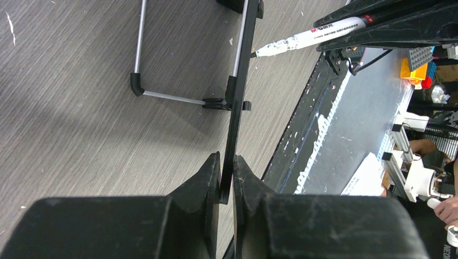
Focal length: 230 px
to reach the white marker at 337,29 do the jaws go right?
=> yes
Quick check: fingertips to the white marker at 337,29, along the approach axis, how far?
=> 7.2 centimetres.
